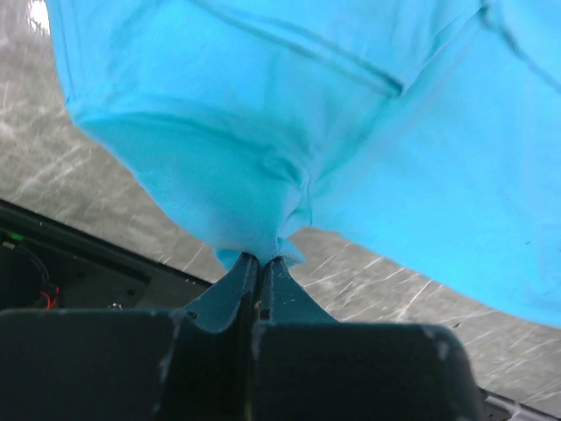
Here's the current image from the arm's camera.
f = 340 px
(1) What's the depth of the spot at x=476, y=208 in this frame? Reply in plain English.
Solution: The camera is 0.312 m from the spot at x=476, y=208.
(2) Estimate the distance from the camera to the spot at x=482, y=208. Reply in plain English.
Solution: Depth: 0.314 m.
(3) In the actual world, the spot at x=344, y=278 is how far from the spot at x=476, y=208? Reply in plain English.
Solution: About 0.137 m, straight-line.
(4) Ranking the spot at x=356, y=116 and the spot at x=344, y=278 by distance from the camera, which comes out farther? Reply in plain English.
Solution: The spot at x=344, y=278.
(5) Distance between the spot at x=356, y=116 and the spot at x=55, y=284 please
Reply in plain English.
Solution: 0.264 m or so.
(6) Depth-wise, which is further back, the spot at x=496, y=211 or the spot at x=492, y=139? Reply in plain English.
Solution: I think the spot at x=496, y=211.
